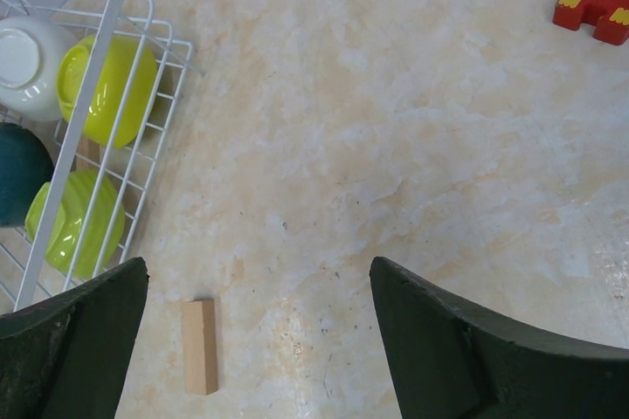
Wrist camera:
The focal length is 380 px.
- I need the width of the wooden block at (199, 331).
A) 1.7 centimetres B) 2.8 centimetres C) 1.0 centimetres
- B) 2.8 centimetres
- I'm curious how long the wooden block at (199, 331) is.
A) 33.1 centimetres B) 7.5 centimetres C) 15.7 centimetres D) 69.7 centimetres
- B) 7.5 centimetres
